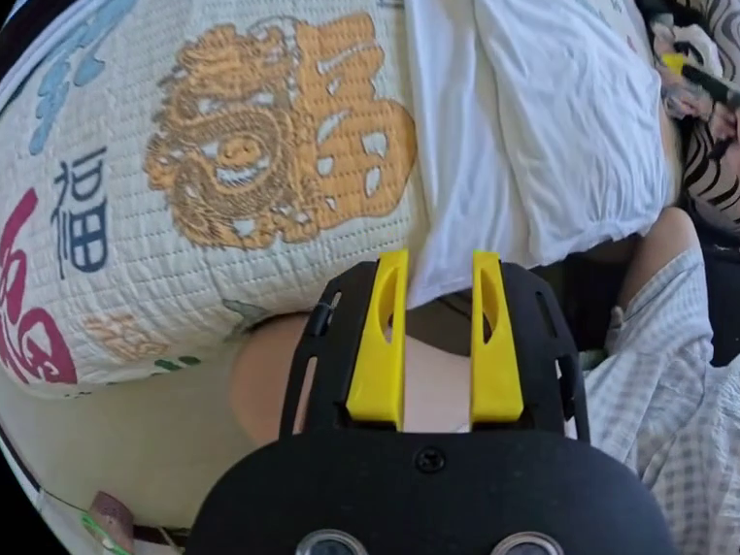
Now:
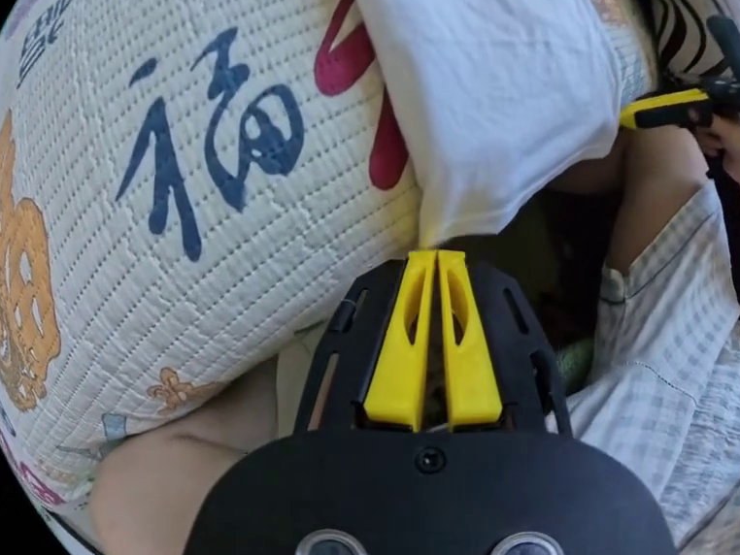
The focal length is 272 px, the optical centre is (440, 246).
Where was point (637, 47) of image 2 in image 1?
[670, 175]
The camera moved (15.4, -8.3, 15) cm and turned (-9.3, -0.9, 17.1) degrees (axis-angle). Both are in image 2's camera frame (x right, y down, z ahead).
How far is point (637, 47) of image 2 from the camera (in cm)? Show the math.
In image 1: (670, 175)
Lens distortion: too large to triangulate
Estimated depth ~ 27.6 cm
